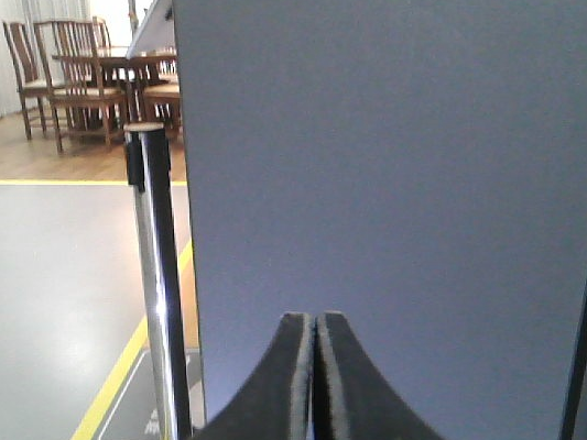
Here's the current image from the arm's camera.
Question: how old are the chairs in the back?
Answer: can't tell from the photo

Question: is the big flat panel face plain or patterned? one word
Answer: Plain

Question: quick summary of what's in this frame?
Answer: A large grey panel fills most of the view, with a shiny metal post beside it, a yellow-edged grey floor on the left and wooden chairs in the background.

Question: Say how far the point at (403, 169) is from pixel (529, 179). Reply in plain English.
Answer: Pixel (529, 179) lies at a distance from the point at (403, 169) of about 110 mm.

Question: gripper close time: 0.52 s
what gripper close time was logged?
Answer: 0.52 s

